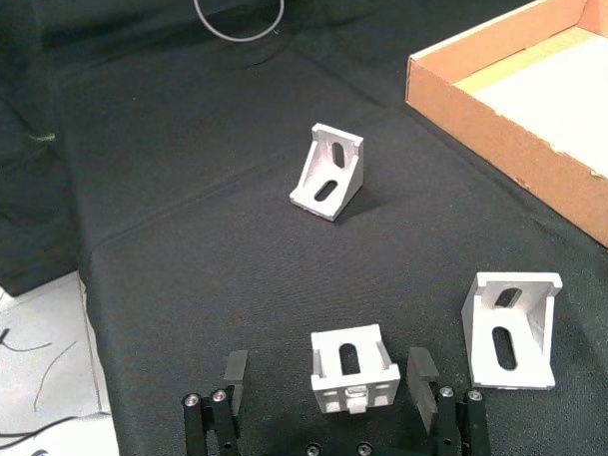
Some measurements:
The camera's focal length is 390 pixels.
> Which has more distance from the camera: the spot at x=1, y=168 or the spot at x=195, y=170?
spot at x=1, y=168
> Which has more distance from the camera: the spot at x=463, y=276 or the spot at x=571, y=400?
spot at x=463, y=276
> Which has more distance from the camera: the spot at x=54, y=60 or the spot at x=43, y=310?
spot at x=43, y=310
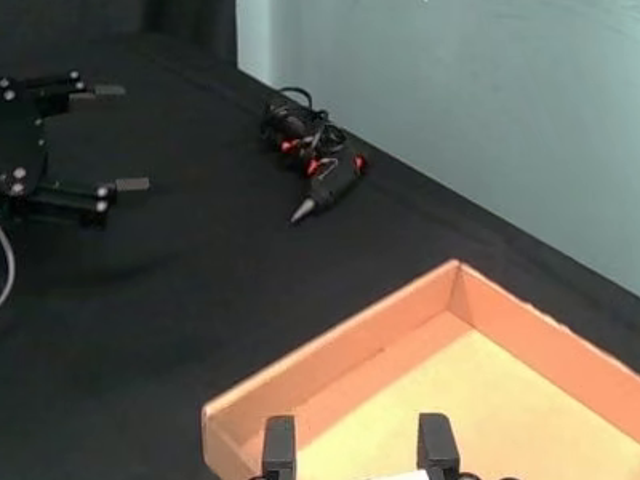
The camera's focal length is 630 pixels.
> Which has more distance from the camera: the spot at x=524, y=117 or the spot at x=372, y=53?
spot at x=372, y=53
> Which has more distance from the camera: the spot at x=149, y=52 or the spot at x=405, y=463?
spot at x=149, y=52
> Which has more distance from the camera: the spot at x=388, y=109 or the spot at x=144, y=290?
spot at x=388, y=109
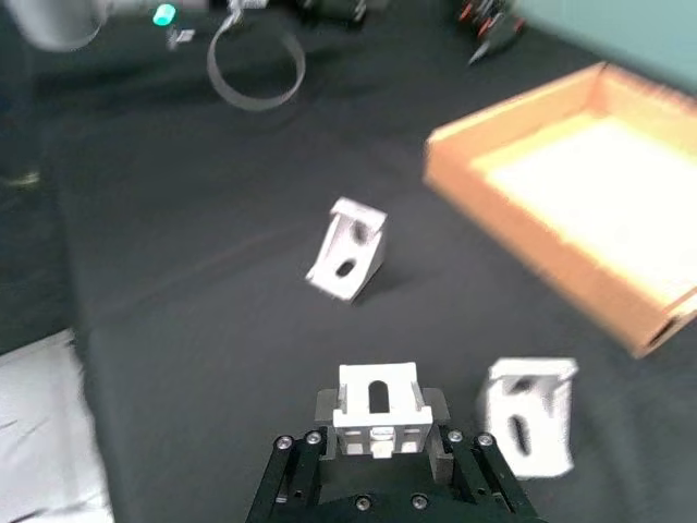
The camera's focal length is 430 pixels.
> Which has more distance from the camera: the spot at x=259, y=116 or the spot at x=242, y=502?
spot at x=259, y=116
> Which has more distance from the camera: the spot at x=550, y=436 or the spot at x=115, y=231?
spot at x=115, y=231
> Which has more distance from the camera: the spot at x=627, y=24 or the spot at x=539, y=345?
spot at x=627, y=24
